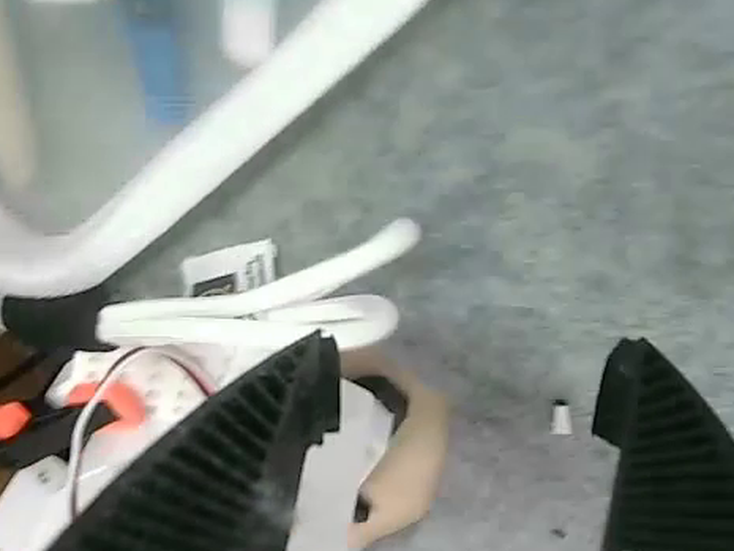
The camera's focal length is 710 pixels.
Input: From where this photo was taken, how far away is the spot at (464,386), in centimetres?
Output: 22.1
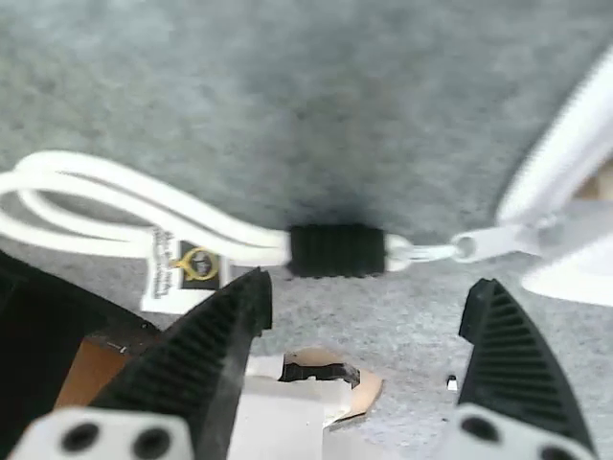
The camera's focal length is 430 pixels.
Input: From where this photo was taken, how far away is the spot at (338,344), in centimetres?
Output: 20.6
